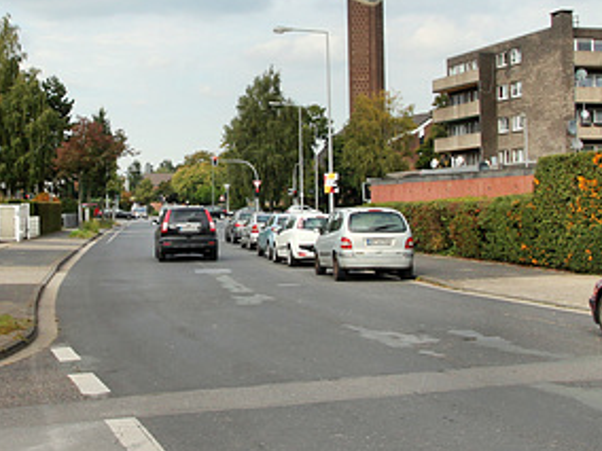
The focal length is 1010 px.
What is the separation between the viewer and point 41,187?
66.6m

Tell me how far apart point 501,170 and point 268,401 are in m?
30.1

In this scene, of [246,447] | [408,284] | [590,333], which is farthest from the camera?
[408,284]

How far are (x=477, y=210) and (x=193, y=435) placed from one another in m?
21.6

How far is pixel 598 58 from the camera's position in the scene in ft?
254

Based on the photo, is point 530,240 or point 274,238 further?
point 274,238

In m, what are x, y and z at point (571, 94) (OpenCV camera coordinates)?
(19.64, -9.68, 76.11)

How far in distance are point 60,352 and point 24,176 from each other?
46.5 metres

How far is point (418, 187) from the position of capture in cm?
4360

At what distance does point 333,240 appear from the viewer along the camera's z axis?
2268cm

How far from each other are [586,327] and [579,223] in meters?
8.75

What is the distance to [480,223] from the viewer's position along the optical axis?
27881 mm

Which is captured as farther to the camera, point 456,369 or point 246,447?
point 456,369

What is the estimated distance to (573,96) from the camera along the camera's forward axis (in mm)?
75750

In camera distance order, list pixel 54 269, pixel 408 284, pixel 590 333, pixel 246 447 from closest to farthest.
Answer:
pixel 246 447 → pixel 590 333 → pixel 408 284 → pixel 54 269

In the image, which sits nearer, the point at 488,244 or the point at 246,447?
the point at 246,447

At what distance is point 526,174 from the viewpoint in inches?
1366

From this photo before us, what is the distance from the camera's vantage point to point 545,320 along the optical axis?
14.8 metres

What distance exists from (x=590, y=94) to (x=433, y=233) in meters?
48.3

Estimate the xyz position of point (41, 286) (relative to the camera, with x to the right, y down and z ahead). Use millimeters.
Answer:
(-5402, 1287, 20799)

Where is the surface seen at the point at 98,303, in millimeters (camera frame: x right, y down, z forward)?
(-3637, 1411, 18058)

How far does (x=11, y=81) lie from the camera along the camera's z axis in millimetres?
57034

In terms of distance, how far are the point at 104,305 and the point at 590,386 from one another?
10.1 metres
